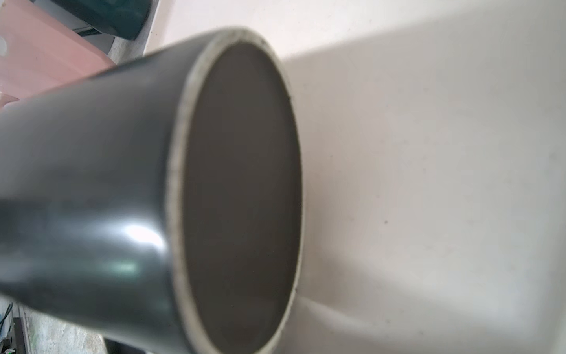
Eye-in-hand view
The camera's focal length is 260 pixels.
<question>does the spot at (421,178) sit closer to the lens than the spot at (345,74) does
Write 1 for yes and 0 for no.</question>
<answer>1</answer>
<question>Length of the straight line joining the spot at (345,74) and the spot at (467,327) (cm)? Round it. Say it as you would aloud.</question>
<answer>Nine centimetres</answer>
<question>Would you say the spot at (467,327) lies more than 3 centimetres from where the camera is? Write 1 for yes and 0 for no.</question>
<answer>1</answer>
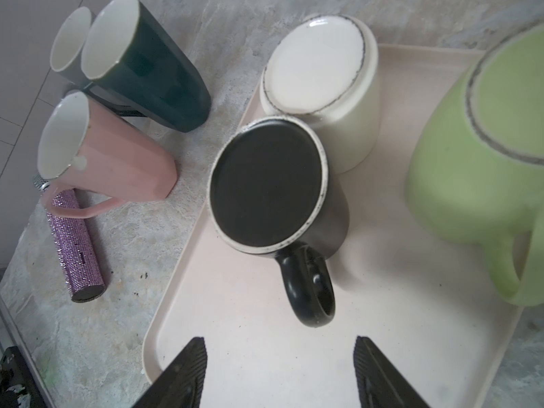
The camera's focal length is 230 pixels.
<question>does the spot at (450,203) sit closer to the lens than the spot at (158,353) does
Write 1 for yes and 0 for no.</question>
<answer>1</answer>
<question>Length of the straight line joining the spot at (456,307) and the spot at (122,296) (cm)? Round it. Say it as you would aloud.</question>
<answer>Thirty-seven centimetres</answer>
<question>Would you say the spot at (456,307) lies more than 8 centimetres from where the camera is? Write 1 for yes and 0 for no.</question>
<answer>1</answer>
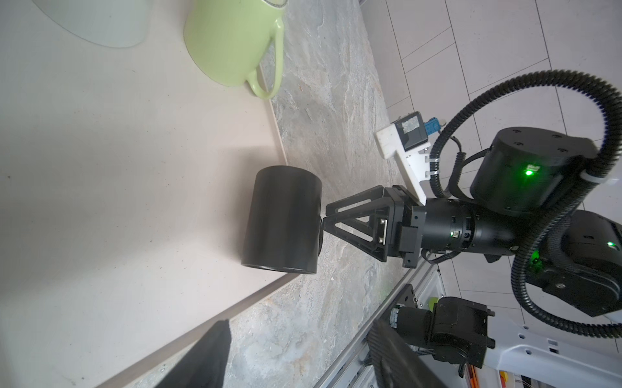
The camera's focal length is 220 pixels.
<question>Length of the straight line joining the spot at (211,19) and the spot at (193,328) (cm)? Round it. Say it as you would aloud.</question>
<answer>Twenty-eight centimetres</answer>
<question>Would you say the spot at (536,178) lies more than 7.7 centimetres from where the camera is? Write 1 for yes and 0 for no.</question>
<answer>1</answer>
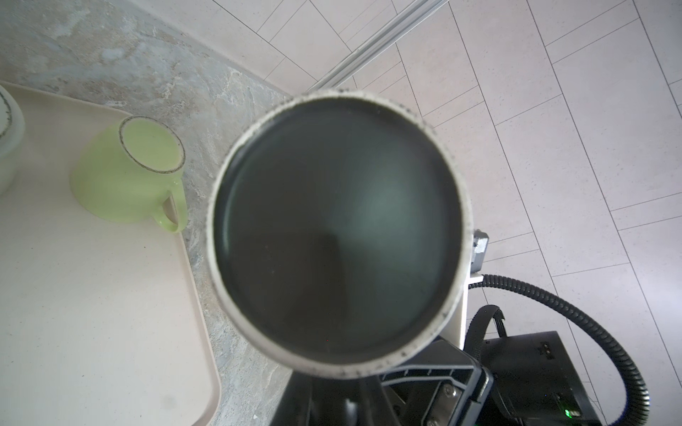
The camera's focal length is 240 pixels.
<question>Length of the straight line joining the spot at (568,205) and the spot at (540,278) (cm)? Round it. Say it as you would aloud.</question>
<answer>Fifteen centimetres</answer>
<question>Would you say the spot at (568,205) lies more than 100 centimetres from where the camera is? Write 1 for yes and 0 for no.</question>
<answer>0</answer>
